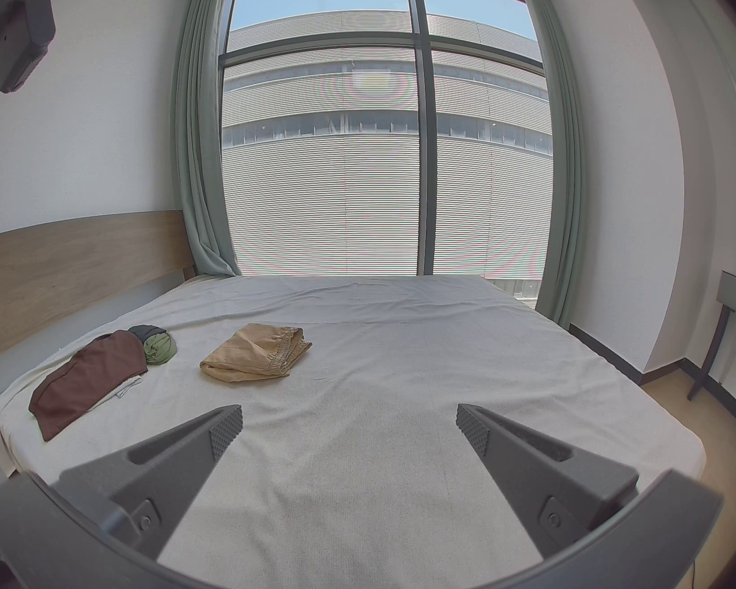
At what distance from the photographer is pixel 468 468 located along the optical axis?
0.304 metres

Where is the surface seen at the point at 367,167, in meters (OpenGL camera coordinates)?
(0.004, 0.816, -1.393)

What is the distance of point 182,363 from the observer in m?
0.529

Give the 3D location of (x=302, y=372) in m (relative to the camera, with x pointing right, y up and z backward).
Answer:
(-0.160, -0.193, -0.545)

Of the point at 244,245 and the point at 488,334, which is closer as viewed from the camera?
the point at 488,334

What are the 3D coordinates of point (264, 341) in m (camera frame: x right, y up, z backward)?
(-0.285, -0.131, -0.598)

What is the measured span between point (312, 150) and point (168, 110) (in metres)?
1.111

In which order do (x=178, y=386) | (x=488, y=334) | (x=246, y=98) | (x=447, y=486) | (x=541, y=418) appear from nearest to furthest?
1. (x=447, y=486)
2. (x=541, y=418)
3. (x=178, y=386)
4. (x=488, y=334)
5. (x=246, y=98)

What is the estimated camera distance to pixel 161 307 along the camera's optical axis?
2.824ft

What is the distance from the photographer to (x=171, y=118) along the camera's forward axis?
1.011 metres

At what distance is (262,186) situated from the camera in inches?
53.15

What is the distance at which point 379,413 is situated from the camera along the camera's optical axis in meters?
0.425

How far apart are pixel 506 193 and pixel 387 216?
839mm

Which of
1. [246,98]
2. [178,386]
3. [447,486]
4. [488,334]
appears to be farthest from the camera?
[246,98]

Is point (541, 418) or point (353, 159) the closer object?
point (541, 418)

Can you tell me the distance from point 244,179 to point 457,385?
162.4 centimetres

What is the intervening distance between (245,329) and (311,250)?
0.925m

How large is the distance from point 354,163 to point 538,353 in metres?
1.403

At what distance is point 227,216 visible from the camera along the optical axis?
1310 millimetres

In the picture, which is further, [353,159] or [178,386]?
[353,159]

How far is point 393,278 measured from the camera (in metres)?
1.397

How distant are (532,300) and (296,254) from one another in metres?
1.782

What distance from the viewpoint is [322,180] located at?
1388 mm
